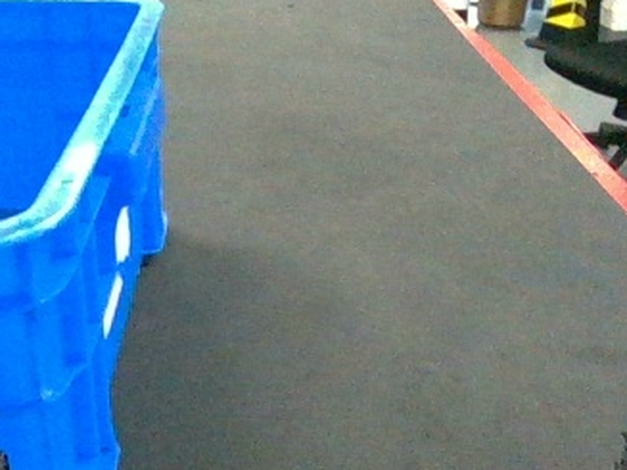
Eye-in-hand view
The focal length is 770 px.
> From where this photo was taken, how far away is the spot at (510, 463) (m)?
Roughly 0.392m from the viewpoint.
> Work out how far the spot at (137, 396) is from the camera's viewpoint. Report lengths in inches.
Around 16.1in.
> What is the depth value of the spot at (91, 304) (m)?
Roughly 0.311m.
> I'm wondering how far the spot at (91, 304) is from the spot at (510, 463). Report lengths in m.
They're about 0.226m apart.
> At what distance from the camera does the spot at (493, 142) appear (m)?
0.807m, roughly.
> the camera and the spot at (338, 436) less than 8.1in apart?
No.
